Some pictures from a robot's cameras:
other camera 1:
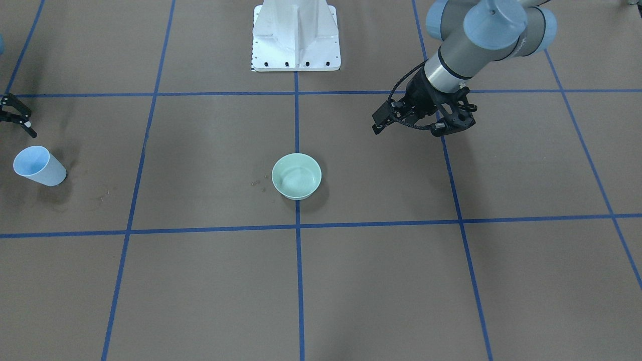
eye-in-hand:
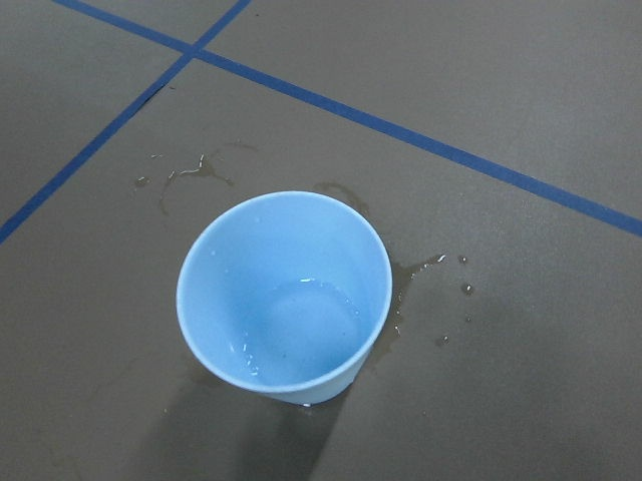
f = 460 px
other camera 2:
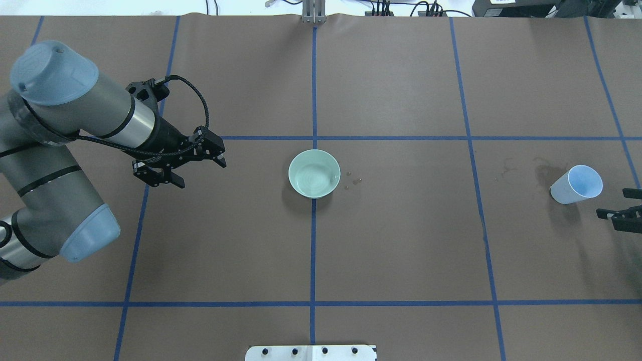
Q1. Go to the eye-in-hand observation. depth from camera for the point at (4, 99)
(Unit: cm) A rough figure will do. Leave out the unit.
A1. 34

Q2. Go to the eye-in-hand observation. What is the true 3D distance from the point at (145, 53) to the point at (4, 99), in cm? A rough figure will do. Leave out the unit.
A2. 11

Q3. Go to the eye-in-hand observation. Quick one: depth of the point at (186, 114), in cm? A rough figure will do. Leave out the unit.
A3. 32

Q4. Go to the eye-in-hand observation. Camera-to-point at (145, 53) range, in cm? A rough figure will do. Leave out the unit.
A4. 36

